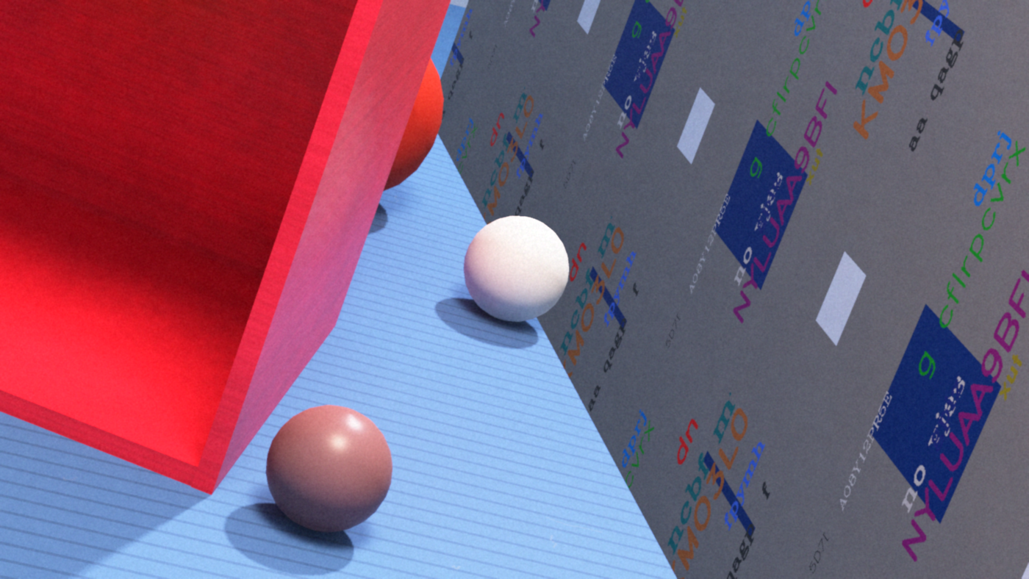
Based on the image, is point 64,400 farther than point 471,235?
No

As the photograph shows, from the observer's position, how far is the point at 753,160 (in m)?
1.572

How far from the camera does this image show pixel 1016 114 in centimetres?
126.5

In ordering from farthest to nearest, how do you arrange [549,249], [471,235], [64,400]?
[471,235] → [549,249] → [64,400]

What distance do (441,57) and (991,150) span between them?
109.30 inches

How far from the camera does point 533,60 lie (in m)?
2.065

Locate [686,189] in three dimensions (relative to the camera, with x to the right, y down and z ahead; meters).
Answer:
(0.114, -0.066, 1.666)

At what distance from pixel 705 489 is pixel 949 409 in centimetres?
28.5

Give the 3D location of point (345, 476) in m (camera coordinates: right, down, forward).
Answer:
(-0.047, 0.052, 0.700)

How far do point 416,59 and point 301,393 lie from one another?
0.114m

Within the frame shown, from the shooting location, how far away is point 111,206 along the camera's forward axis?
2.894 ft

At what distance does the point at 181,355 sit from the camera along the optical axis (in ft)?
2.590

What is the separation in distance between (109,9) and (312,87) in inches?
2.95

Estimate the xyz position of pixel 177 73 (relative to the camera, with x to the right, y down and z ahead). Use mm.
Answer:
(-116, -75, 866)

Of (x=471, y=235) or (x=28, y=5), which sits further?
(x=471, y=235)

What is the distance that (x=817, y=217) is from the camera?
1459 millimetres

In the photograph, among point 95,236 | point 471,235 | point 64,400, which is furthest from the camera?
point 471,235

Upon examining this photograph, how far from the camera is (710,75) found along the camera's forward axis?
167.8 centimetres

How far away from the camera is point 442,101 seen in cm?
101.5

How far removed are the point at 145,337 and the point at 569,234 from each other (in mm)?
1088

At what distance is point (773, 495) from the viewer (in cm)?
142.0

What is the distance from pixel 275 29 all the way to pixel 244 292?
0.298 ft
